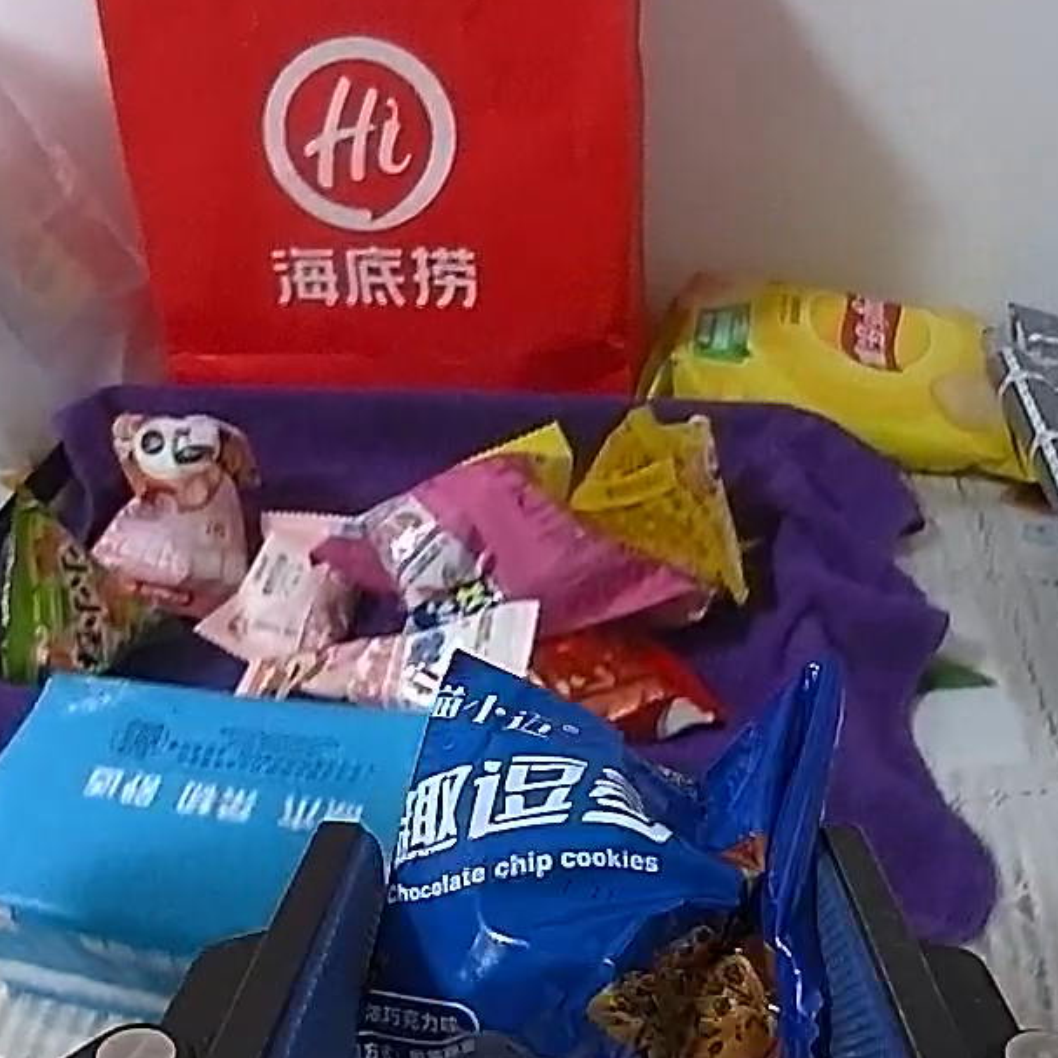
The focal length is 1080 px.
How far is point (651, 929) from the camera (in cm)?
9.9
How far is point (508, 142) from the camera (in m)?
0.399
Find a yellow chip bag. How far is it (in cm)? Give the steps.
Pixel: (651, 488)
Edges: (654, 555), (714, 437)
Span in pixels = √((714 - 654)² + (555 - 437)²) = 132 px
Real span ≈ 4.4 cm
Depth = focal length × real span / span in pixels = 1080 × 4.4 / 132 = 36.0 cm
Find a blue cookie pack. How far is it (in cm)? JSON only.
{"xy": [602, 914], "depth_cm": 10.0}
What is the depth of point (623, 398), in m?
0.460
